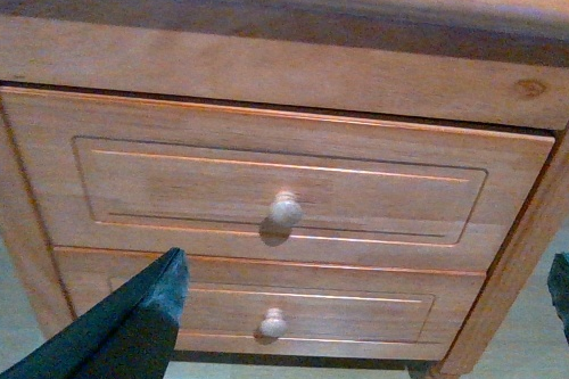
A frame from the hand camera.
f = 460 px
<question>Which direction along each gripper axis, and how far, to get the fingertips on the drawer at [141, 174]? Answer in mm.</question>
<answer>Measured from the fingertips in the end effector's frame, the drawer at [141, 174] lies 140 mm to the left, 92 mm down and 200 mm forward.</answer>
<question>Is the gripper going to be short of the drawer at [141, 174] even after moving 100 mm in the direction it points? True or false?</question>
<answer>True.</answer>
